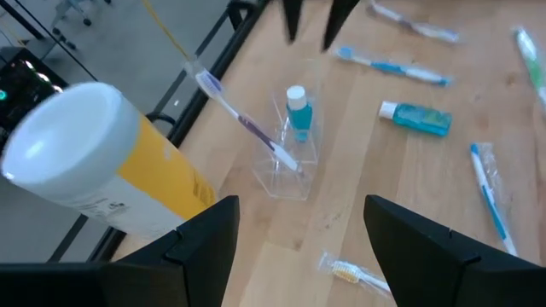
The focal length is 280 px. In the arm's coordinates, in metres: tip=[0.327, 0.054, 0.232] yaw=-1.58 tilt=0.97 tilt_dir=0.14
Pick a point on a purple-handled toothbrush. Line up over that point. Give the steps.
Purple-handled toothbrush: pixel (258, 134)
Where the gripper would land: (331, 295)
Gap right in the picture ≈ -0.064 m
Gap up in the picture ≈ 0.166 m
Picture right, in the arm's axes = (cos(yaw), sin(yaw)) = (cos(-1.58), sin(-1.58)) = (-0.009, -1.000)
Picture up, in the arm's axes = (-sin(yaw), cos(yaw)) = (1.000, -0.009)
Move = gap right × picture right + gap up × picture up = -0.064 × (-0.009, -1.000) + 0.166 × (1.000, -0.009) = (0.167, 0.063) m
Goal = tip + move = (0.327, 0.054) + (0.167, 0.063) = (0.494, 0.117) m
Length of the move = √(0.167² + 0.063²) = 0.178 m
Lined up before the move (within 0.02 m)? 0.178 ≥ 0.02, so no
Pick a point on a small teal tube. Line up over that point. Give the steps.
Small teal tube: pixel (298, 111)
Where the gripper would land: (331, 295)
Gap right in the picture ≈ -0.014 m
Gap up in the picture ≈ 0.201 m
Picture right, in the arm's axes = (cos(yaw), sin(yaw)) = (cos(-1.58), sin(-1.58)) = (-0.009, -1.000)
Picture up, in the arm's axes = (-sin(yaw), cos(yaw)) = (1.000, -0.009)
Move = gap right × picture right + gap up × picture up = -0.014 × (-0.009, -1.000) + 0.201 × (1.000, -0.009) = (0.201, 0.012) m
Goal = tip + move = (0.327, 0.054) + (0.201, 0.012) = (0.528, 0.066) m
Length of the move = √(0.201² + 0.012²) = 0.201 m
Lined up before the move (within 0.02 m)? 0.201 ≥ 0.02, so no
